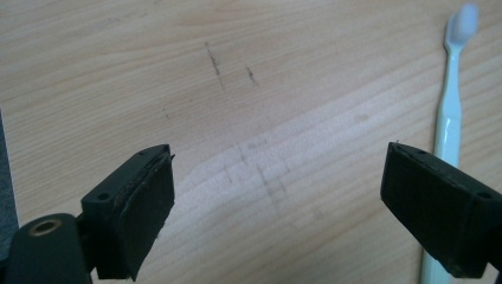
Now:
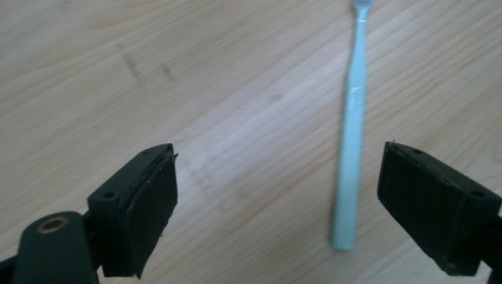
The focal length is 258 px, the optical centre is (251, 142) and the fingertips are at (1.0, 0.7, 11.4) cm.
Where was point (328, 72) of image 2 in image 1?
[418, 102]
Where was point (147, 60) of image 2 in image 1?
[231, 61]
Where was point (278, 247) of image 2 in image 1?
[356, 283]
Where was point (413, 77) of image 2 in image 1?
out of view
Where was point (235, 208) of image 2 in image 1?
[308, 229]
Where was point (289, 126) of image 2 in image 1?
[375, 148]
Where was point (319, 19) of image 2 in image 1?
[410, 51]
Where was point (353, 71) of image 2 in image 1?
[446, 104]
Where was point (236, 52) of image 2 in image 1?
[324, 68]
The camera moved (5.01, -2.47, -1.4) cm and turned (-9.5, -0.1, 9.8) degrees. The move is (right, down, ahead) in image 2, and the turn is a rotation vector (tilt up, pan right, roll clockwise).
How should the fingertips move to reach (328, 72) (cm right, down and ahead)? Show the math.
Match in image 1: (418, 102)
Lens distortion: small
With the camera's turn undone = (418, 102) rotated by (9.5, 0.1, -9.8) degrees = (414, 27)
Disparity in x = 414 - 328 = 86 px
Pixels from centre = 414 - 251 = 163 px
Depth = (focal length * move right - pixels from centre * move ahead) / disparity = (258 * 5.01 - 163 * (-1.4)) / 86 = (1292.58 - (-228.2)) / 86 = 1520.78 / 86 = 17.7 cm
Right of the camera = (x - centre x) * depth / focal length = (328 - 251) * 17.7 / 258 = 5.3 cm
Down from the camera = (y - centre y) * depth / focal length = (72 - 142) * 17.7 / 258 = -4.8 cm
Offset = (right, down, depth) - fingertips = (5.3, -4.8, 17.7) - (1.0, 0.7, 11.4) = (4.3, -5.5, 6.3) cm
Would the fingertips close on that exact spot? no
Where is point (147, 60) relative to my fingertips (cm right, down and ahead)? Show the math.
Match in image 1: (231, 61)
Lens distortion: small
With the camera's turn undone = (231, 61) rotated by (9.5, 0.1, -9.8) degrees = (212, 16)
Disparity in x = 212 - 147 = 65 px
Pixels from centre = 212 - 251 = -39 px
Depth = (focal length * move right - pixels from centre * move ahead) / disparity = (258 * 5.01 - (-39) * (-1.4)) / 65 = (1292.58 - 54.6) / 65 = 1237.98 / 65 = 19.0 cm
Right of the camera = (x - centre x) * depth / focal length = (147 - 251) * 19.0 / 258 = -7.7 cm
Down from the camera = (y - centre y) * depth / focal length = (60 - 142) * 19.0 / 258 = -6.0 cm
Offset = (right, down, depth) - fingertips = (-7.7, -6.0, 19.0) - (1.0, 0.7, 11.4) = (-8.7, -6.7, 7.6) cm
Would the fingertips close on that exact spot? no
